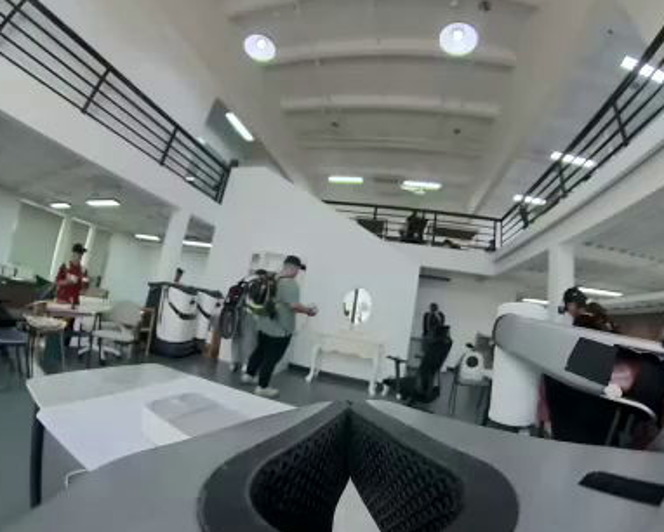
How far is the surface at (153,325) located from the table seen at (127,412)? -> 10.9 feet
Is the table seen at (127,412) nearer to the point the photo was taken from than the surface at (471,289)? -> Yep
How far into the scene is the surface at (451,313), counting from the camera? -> 19.3 feet
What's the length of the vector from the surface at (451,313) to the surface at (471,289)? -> 2.7 feet
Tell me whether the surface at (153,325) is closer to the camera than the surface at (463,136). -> Yep
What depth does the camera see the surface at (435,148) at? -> 22.1 feet
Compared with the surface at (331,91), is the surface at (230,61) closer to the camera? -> Yep
